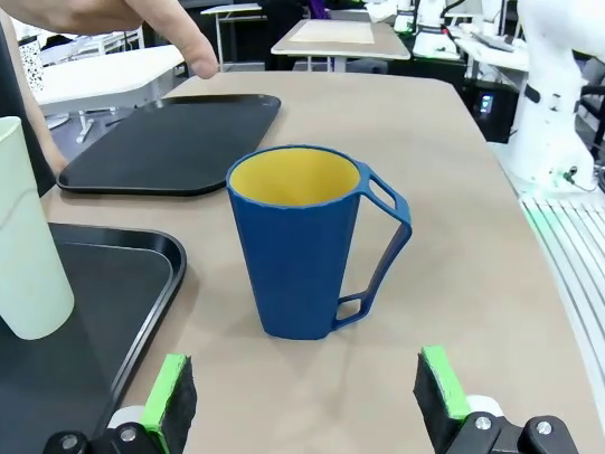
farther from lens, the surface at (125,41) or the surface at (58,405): the surface at (125,41)
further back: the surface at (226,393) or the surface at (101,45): the surface at (101,45)
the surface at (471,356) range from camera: 10.3 in
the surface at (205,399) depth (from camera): 9.4 in
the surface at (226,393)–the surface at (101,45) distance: 153.9 in
